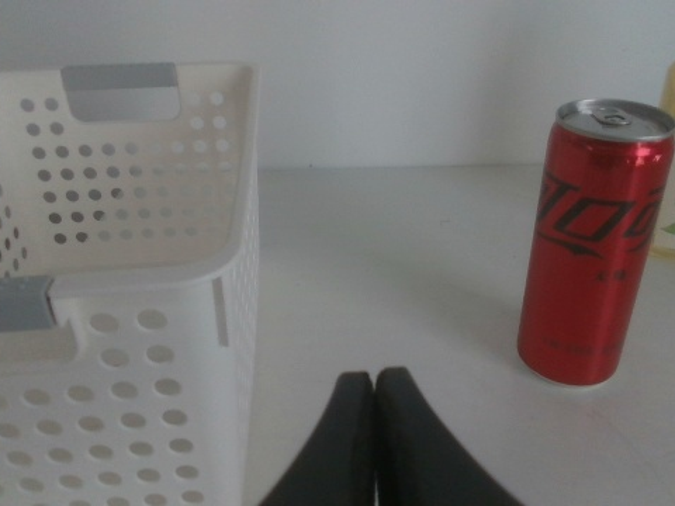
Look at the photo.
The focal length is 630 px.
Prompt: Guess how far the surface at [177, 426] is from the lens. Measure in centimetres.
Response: 24.6 centimetres.

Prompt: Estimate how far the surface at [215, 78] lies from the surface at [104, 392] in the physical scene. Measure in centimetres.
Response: 25.2 centimetres.

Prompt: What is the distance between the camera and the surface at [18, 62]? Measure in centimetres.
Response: 58.5 centimetres.

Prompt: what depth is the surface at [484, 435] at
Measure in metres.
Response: 0.311 metres.

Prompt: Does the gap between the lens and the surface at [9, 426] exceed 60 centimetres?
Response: No.

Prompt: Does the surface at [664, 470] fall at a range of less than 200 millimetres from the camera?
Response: No.

